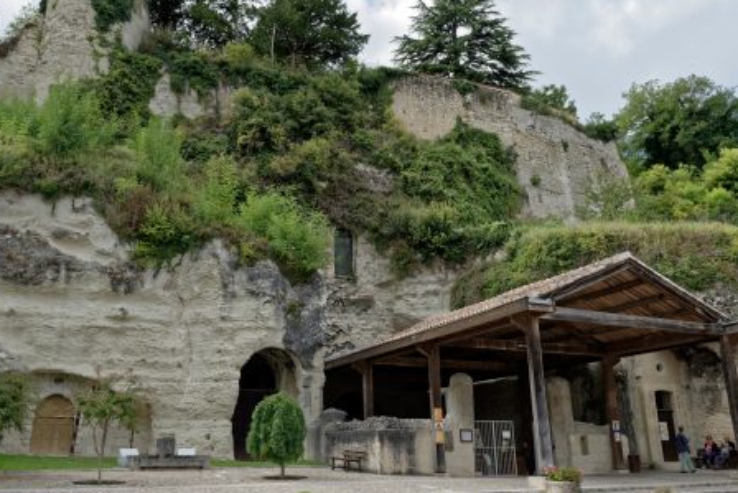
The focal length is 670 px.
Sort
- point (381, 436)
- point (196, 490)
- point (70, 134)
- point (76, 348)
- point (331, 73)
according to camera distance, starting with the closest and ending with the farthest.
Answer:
point (196, 490) < point (381, 436) < point (76, 348) < point (70, 134) < point (331, 73)

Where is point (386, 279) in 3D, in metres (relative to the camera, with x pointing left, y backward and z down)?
(-0.67, -26.71, 1.30)

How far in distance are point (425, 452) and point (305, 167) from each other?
1498 centimetres

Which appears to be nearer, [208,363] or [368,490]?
[368,490]

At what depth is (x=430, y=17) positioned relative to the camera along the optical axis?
134ft

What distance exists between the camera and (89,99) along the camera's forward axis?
24.5 meters

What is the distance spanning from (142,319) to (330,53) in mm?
21874

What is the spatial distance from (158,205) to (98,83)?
37.4 feet

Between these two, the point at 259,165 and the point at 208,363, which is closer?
the point at 208,363

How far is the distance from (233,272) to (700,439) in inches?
588

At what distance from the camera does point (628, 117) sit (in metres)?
45.6

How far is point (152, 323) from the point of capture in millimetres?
19188

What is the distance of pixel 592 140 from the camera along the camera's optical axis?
39.9 m

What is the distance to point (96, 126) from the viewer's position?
81.3ft

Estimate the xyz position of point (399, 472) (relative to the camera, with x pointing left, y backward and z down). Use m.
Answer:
(-0.66, -14.92, 4.98)

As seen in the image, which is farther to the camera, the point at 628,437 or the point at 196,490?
the point at 628,437

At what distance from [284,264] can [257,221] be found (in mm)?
2030

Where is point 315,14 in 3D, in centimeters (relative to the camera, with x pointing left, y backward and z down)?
(288, -3594, -1245)

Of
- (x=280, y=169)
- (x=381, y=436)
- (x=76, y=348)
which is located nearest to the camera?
(x=381, y=436)

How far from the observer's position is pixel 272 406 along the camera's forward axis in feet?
44.4

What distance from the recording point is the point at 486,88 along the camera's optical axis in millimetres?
36632

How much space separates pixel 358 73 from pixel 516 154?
935 centimetres

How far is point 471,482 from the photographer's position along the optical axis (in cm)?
1298
